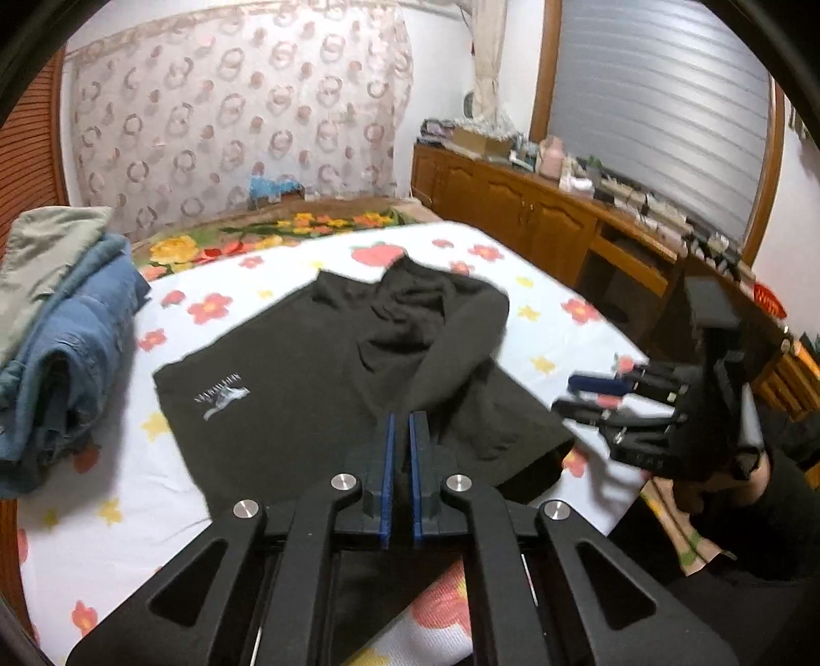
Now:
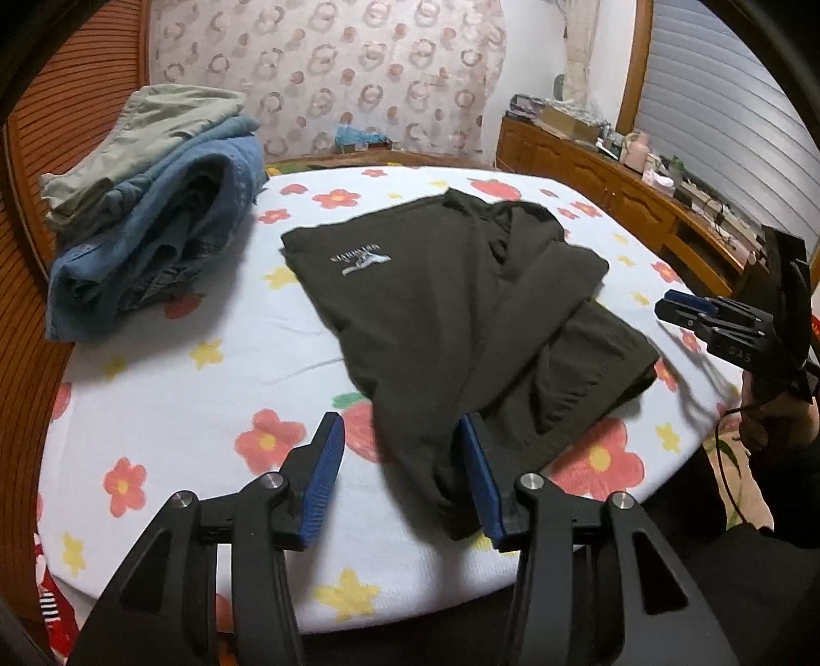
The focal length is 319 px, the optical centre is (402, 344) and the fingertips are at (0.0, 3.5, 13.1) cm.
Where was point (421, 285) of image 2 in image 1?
[281, 420]
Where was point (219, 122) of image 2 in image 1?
[78, 261]
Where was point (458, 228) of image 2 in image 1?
[324, 332]
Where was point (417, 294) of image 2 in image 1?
[277, 433]
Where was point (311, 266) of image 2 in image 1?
[179, 410]
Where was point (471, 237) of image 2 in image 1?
[337, 342]
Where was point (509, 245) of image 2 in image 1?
[382, 342]
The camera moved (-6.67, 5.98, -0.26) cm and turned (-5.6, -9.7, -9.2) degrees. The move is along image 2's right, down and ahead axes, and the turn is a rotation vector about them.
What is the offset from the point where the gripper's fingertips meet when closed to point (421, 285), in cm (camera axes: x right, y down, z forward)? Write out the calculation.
Same point in image 1: (281, 420)
Lens distortion: too large to triangulate
Estimated depth ≈ 19.9 cm
Right of the camera = (x - centre x) × depth / focal length = (421 - 402) × 19.9 / 319 = 1.2 cm
Down from the camera = (y - centre y) × depth / focal length = (285 - 344) × 19.9 / 319 = -3.7 cm
Offset = (right, down, depth) - fingertips = (1.2, -3.7, 19.9) - (0.0, 3.5, 13.1) = (1.2, -7.2, 6.8) cm
Between the fingers? no
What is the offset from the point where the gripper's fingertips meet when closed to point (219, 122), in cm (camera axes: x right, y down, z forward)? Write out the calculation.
Same point in image 1: (78, 261)
Lens distortion: too large to triangulate
Estimated depth ≈ 17.4 cm
Right of the camera ≈ -14.5 cm
Down from the camera ≈ -17.6 cm
Offset = (right, down, depth) - fingertips = (-14.5, -17.6, 17.4) - (0.0, 3.5, 13.1) = (-14.5, -21.1, 4.3) cm
Between the fingers? no
